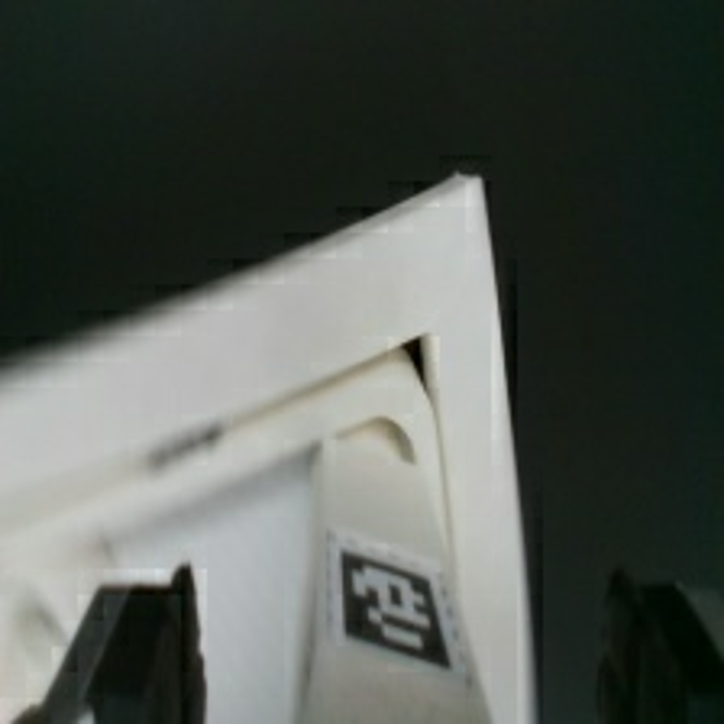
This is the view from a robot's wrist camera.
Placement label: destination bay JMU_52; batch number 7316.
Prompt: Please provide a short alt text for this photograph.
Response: A pale part bearing a black-and-white square marker sits inside the corner of a white frame.

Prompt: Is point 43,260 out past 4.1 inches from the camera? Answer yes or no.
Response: Yes

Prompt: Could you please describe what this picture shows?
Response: The picture shows a close view of a white angular frame on a dark surface, with a pale part carrying a printed square marker nestled in its corner and dark gripper fingers at the lower edge.

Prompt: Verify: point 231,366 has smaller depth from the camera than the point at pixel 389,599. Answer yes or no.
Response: No

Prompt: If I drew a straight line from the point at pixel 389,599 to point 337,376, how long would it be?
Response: Around 2.2 inches

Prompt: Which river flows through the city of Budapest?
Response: The Danube

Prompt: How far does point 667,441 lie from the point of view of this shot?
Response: Around 7.4 inches

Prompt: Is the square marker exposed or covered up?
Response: The square marker is exposed, with its pattern in plain view.

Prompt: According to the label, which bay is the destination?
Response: The destination is bay JMU_52.

